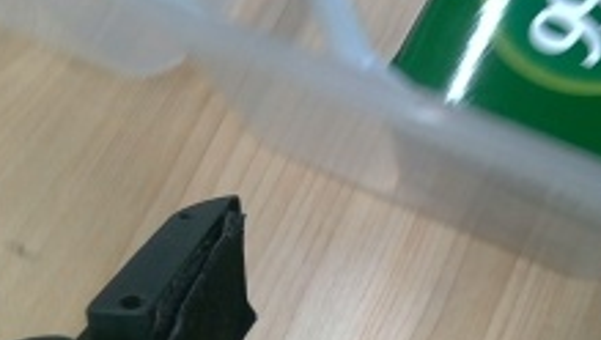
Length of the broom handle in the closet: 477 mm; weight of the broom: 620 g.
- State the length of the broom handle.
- 477 mm
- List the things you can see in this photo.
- A black gripper finger, a translucent plastic container, a shiny green item with white lettering, and a wood-grain surface.
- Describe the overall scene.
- The view looks down at a light surface with a wood-grain pattern, with a black gripper part at the lower left. A translucent plastic container crosses the upper part of the picture, and a shiny green object with white markings shows at the top right. The image is somewhat blurry.
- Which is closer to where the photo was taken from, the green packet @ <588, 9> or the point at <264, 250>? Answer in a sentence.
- Checking the green packet @ <588, 9> against the point at <264, 250>, the one with less depth is the green packet @ <588, 9>.
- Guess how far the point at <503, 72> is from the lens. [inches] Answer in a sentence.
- The range from the camera to the point at <503, 72> is 6.7 inches.
